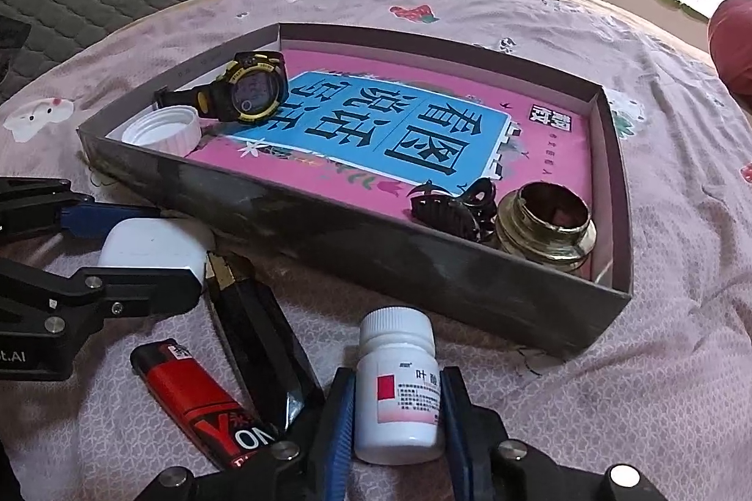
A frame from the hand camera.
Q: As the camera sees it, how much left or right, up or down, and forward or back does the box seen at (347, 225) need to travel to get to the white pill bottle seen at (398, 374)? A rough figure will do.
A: Right: 2 cm, then down: 4 cm, then back: 2 cm.
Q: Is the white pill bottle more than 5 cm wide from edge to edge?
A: No.
